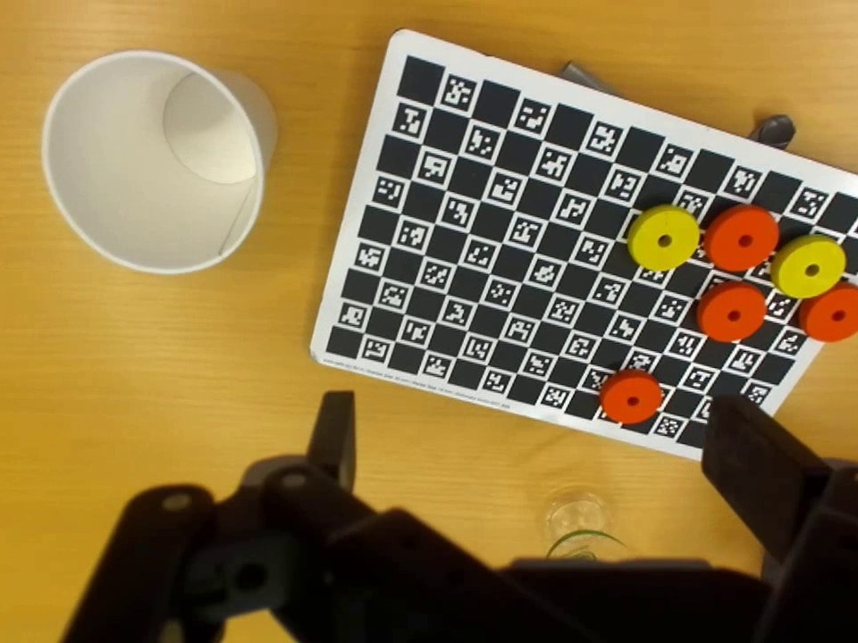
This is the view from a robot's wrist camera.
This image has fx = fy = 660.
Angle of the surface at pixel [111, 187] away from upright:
4 degrees
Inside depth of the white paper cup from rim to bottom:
10 centimeters
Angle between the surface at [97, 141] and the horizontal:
85 degrees
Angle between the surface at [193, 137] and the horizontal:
2 degrees
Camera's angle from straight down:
26 degrees
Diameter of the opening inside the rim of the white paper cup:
8 centimeters
